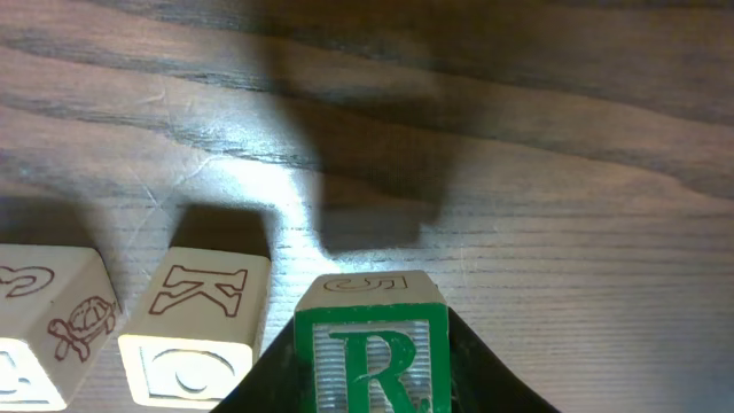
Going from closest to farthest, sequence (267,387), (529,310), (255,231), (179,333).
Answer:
(267,387) → (179,333) → (255,231) → (529,310)

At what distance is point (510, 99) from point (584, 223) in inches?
1.91

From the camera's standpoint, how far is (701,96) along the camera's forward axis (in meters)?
0.09

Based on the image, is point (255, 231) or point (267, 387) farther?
point (255, 231)

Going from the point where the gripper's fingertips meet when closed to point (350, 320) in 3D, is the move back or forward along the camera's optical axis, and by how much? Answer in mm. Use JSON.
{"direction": "back", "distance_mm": 18}

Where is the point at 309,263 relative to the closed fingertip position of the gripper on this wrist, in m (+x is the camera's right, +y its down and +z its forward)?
(-0.016, -0.017, 0.018)

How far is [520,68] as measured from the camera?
0.275 feet

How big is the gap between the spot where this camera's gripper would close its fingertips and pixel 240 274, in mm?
38

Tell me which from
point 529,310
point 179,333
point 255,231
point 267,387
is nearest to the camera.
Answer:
point 267,387

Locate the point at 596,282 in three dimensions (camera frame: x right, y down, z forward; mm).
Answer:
(79, 26, 124)

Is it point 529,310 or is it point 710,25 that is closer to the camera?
point 710,25

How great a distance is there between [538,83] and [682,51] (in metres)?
0.03

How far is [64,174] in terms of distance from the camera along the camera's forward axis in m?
0.09

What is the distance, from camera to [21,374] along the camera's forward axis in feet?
0.29

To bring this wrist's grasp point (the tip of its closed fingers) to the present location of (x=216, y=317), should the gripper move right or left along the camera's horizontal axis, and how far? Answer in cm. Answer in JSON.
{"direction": "left", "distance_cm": 3.5}

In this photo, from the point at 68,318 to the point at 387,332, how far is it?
0.271 ft

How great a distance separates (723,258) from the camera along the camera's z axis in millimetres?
121

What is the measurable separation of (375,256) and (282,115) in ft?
0.16

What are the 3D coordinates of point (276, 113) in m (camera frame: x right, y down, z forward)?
(-0.020, -0.021, 0.087)

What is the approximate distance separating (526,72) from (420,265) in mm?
61

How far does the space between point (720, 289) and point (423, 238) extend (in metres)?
0.11

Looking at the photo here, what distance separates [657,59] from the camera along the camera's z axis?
3.32 inches

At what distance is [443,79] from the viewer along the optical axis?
0.08 m

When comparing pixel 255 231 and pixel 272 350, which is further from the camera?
pixel 255 231

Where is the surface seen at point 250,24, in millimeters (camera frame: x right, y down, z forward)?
(-23, -37, 76)

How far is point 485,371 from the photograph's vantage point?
6.2cm

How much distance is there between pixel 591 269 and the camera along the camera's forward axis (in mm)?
120
